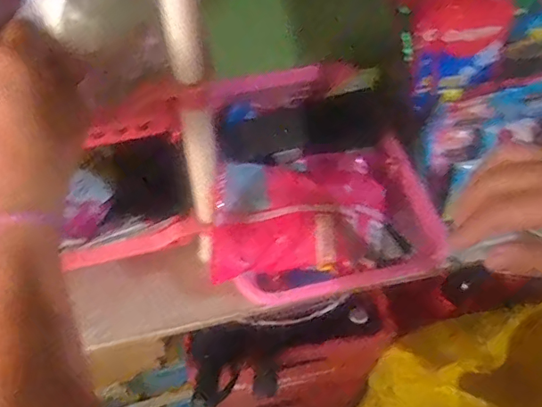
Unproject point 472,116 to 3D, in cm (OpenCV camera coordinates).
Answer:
(20.8, -9.0, 53.6)

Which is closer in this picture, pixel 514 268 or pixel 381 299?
pixel 514 268

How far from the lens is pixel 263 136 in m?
0.645

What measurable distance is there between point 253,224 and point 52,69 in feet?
0.792

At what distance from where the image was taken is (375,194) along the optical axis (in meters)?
0.563

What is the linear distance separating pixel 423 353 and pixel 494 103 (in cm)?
34.7

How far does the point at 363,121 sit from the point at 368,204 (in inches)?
4.80

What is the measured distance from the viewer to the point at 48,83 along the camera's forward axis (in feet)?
0.949

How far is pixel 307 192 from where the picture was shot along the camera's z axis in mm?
500

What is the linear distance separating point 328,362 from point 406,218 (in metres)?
0.354

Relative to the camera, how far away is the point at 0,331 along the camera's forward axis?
0.240 metres

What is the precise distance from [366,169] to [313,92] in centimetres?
12.7

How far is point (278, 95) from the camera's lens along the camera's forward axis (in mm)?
639

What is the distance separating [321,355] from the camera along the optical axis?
0.820 metres

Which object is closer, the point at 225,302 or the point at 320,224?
the point at 320,224

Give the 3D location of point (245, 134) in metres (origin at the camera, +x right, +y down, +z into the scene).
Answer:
(-0.033, -0.088, 0.639)

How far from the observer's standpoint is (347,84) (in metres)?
0.624

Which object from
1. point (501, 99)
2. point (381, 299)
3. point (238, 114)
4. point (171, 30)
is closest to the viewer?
point (171, 30)

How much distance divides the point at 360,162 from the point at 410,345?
0.297 m

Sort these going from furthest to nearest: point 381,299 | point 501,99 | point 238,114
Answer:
point 381,299
point 238,114
point 501,99

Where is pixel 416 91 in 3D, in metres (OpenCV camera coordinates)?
(0.163, -0.126, 0.578)

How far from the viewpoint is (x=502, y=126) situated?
0.550 meters

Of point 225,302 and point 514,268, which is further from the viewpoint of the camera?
point 225,302
